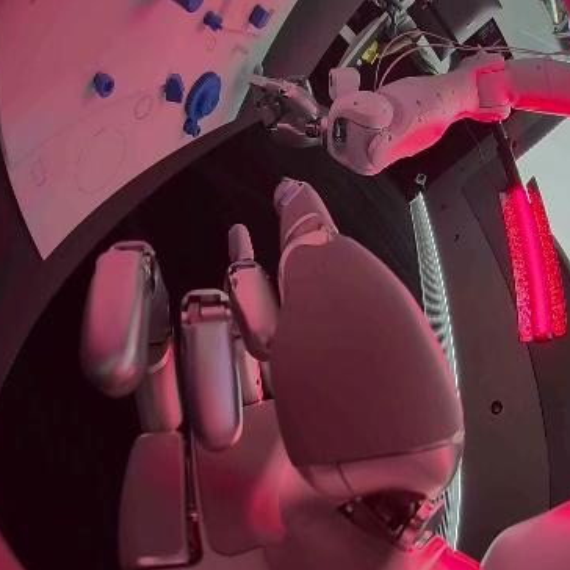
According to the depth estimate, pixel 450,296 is 53.2in from the camera.
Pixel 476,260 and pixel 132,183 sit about 79.6in from each other.
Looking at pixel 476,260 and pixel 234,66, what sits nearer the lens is pixel 234,66.
